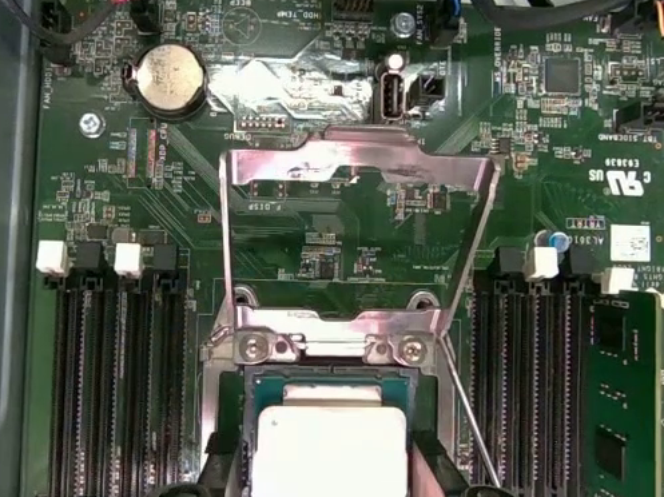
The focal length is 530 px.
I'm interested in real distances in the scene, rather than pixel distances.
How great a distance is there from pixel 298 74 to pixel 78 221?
80 millimetres

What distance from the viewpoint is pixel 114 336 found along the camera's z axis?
15.1cm

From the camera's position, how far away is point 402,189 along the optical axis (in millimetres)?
165

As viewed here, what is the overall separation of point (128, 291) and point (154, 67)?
66 mm

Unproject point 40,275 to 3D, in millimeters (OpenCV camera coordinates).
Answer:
(-85, 8, 149)

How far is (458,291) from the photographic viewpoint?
6.46 inches

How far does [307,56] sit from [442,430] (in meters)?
0.121

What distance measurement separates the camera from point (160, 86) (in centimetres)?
15.1

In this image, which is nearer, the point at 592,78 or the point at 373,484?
the point at 373,484

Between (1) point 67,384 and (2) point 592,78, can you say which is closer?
(1) point 67,384

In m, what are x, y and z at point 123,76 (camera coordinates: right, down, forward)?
(-0.062, -0.051, 0.152)

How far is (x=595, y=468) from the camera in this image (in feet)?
0.519

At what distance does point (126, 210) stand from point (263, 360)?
0.061m

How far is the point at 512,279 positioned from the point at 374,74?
0.245 ft

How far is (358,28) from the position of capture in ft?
0.538

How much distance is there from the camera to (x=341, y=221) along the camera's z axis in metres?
0.162

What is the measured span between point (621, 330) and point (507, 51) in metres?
0.090

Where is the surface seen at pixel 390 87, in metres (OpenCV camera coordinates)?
(0.017, -0.047, 0.153)

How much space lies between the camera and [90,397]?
151mm

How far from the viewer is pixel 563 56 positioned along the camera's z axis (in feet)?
0.564
